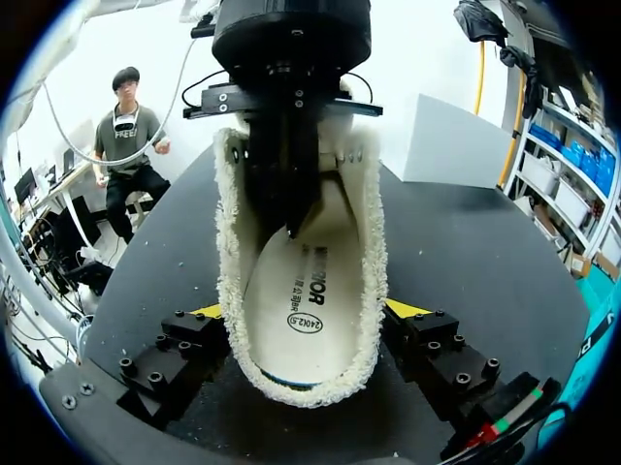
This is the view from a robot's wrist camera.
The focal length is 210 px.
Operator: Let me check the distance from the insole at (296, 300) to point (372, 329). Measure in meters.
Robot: About 0.044 meters.
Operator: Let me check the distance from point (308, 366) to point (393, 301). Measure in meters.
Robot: About 0.055 meters.
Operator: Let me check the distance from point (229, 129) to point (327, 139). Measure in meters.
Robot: About 0.072 meters.
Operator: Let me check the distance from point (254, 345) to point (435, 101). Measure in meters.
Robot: About 0.334 meters.
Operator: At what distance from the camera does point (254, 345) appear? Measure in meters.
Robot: About 0.077 meters.
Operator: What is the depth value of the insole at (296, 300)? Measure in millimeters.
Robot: About 103 millimeters.
